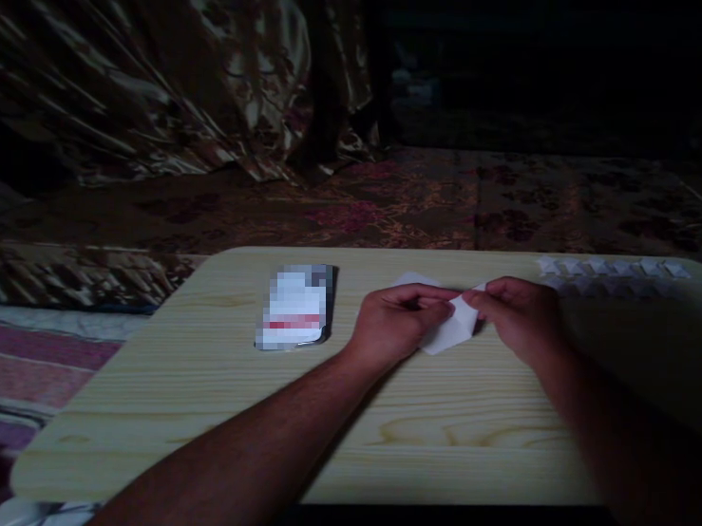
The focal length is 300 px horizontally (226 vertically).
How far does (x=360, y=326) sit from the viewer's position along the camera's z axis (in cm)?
28.0

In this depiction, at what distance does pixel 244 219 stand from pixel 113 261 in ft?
1.111

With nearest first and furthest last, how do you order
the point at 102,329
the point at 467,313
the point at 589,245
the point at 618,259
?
the point at 467,313
the point at 618,259
the point at 589,245
the point at 102,329

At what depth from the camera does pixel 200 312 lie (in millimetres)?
457

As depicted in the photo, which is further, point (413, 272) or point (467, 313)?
point (413, 272)

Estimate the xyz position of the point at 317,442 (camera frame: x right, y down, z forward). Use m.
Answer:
(-0.027, 0.193, 0.248)

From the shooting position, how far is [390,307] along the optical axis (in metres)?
0.279

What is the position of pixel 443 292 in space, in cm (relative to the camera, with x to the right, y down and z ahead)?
(9.0, 3.8, 28.7)

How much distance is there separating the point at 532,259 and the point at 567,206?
62.3 cm

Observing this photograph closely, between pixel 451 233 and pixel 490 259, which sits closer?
pixel 490 259

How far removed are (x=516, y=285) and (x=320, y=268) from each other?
29.9cm

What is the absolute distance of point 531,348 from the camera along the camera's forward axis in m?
0.224

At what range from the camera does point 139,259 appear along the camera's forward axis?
0.941 metres

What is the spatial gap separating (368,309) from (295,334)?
5.22 inches

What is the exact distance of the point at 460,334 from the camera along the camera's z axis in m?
0.290

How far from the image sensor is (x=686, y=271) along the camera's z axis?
33.9 centimetres

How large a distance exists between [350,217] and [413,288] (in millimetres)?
679

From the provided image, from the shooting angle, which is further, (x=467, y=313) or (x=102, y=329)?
(x=102, y=329)

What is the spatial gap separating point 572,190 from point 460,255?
810mm

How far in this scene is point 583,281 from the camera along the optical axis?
0.357m

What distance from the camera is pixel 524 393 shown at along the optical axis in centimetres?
25.9

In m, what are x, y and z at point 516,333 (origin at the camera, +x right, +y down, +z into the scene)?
(0.141, 0.081, 0.231)

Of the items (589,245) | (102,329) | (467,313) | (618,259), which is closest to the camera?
(467,313)
